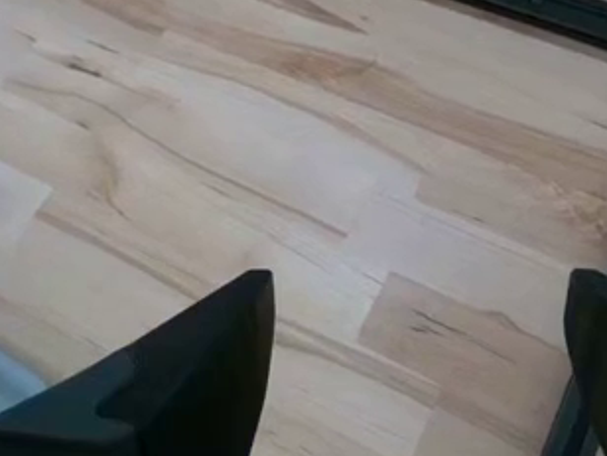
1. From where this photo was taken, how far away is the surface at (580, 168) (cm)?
35.3 cm.
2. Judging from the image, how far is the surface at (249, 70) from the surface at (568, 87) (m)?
0.204 m.
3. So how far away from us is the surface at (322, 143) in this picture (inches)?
15.4 in.
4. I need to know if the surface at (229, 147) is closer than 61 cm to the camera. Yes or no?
Yes.
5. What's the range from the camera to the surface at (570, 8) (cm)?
37.6 cm.
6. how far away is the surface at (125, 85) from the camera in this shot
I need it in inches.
17.1 in.
